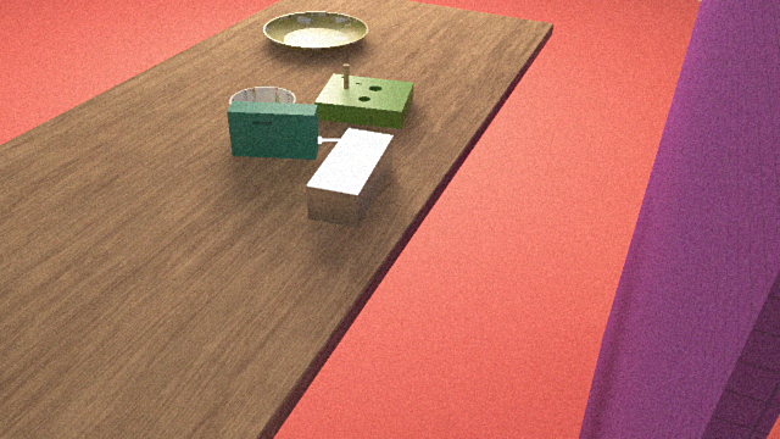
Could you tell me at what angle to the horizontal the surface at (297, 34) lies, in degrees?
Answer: 2
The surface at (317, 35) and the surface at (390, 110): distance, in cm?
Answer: 46
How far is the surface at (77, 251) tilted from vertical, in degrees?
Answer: 90
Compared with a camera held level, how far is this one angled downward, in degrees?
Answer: 35
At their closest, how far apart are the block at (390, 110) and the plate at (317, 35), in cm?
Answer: 15
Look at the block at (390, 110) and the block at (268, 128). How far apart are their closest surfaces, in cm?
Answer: 10
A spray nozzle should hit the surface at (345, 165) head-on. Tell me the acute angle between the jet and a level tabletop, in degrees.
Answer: 90
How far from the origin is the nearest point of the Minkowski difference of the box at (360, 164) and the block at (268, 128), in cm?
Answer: 5
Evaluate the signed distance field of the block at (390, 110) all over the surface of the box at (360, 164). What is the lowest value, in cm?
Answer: 12
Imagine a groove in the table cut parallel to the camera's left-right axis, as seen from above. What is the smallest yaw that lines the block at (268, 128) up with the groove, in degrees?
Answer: 2
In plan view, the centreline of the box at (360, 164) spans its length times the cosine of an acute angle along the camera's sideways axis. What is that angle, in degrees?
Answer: 74
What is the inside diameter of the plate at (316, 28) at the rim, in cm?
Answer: 22
